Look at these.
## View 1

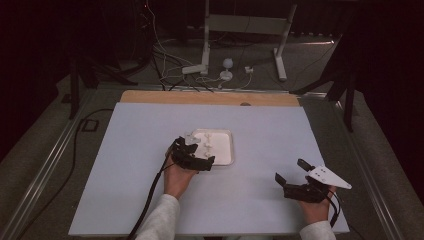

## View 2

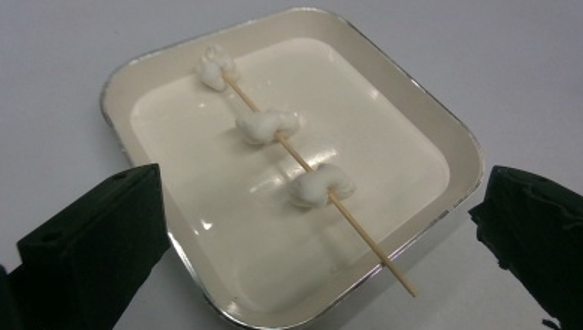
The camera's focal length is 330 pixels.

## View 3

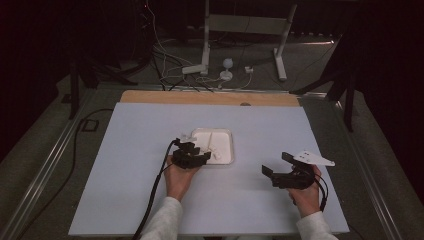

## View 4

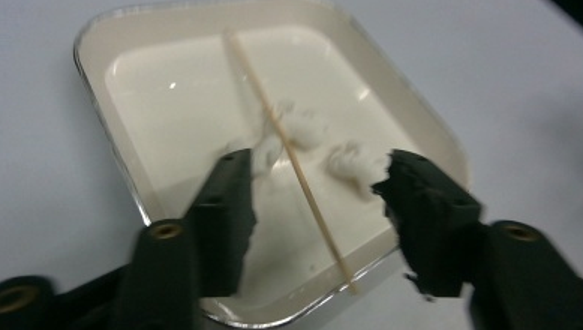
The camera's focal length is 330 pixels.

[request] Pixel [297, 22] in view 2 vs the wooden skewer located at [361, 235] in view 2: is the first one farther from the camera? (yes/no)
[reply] yes
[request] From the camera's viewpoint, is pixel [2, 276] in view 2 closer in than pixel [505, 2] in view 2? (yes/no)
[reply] yes
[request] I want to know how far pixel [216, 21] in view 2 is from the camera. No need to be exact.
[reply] It's about 22 cm away.
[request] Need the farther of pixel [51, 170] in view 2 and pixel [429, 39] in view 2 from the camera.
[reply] That would be pixel [429, 39] in view 2.
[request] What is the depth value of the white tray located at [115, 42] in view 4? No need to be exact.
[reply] Approximately 15 cm.
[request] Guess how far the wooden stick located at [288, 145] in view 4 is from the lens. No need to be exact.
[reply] Estimated at 16 cm.
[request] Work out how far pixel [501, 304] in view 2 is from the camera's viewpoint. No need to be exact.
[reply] About 14 cm from the camera.
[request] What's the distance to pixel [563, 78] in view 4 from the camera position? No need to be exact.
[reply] I'd estimate 29 cm.
